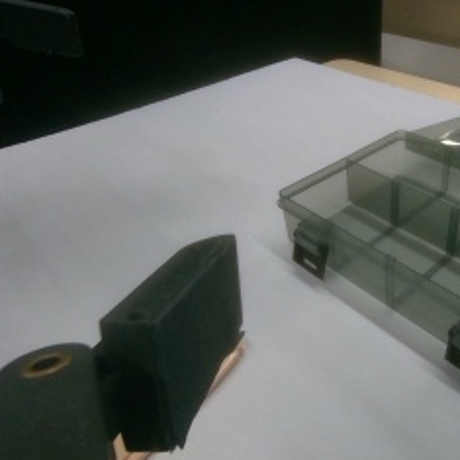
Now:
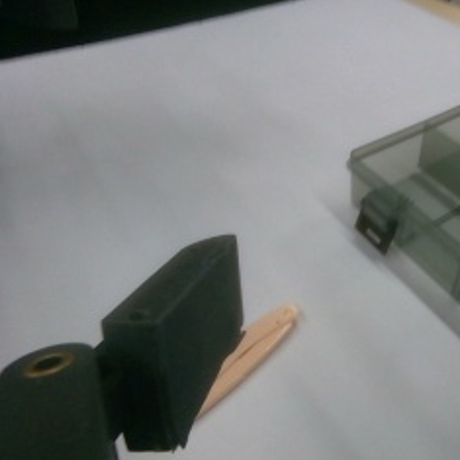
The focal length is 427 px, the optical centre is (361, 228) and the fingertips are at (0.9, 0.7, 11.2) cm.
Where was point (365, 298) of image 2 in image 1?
[307, 320]
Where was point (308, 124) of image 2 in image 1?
[244, 179]
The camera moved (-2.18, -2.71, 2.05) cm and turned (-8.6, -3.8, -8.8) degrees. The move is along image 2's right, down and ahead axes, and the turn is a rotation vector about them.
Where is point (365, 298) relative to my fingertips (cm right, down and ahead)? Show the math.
Match in image 1: (307, 320)
Lens distortion: small
Corrected for the turn = (307, 320) rotated by (8.6, 3.8, 8.8) degrees = (328, 247)
Shift in y = 247 − 298 = -51 px
Pixels from centre = 247 − 228 = 19 px
Depth = (focal length × move down − pixels from centre × move ahead) ÷ shift = (427 × (-2.71) − 19 × 2.05) ÷ (-51) = (-1157.17 − 38.95) ÷ (-51) = -1196.12 ÷ (-51) = 23.5 cm
Right of the camera = (x − centre x) × depth ÷ focal length = (365 − 361) × 23.5 ÷ 427 = 0.2 cm
Down from the camera = (y − centre y) × depth ÷ focal length = (298 − 228) × 23.5 ÷ 427 = 3.9 cm
Offset = (right, down, depth) − fingertips = (0.2, 3.9, 23.5) − (0.9, 0.7, 11.2) = (-0.7, 3.2, 12.3) cm
Between the fingers? no
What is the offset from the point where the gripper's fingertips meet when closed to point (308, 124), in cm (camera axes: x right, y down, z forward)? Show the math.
Match in image 1: (244, 179)
Lens distortion: small
Corrected for the turn = (244, 179) rotated by (8.6, 3.8, 8.8) degrees = (285, 98)
Shift in y = 98 − 124 = -26 px
Pixels from centre = 98 − 228 = -130 px
Depth = (focal length × move down − pixels from centre × move ahead) ÷ shift = (427 × (-2.71) − (-130) × 2.05) ÷ (-26) = (-1157.17 − (-266.5)) ÷ (-26) = -890.67 ÷ (-26) = 34.3 cm
Right of the camera = (x − centre x) × depth ÷ focal length = (308 − 361) × 34.3 ÷ 427 = -4.3 cm
Down from the camera = (y − centre y) × depth ÷ focal length = (124 − 228) × 34.3 ÷ 427 = -8.4 cm
Offset = (right, down, depth) − fingertips = (-4.3, -8.4, 34.3) − (0.9, 0.7, 11.2) = (-5.2, -9.1, 23.1) cm
Between the fingers? no
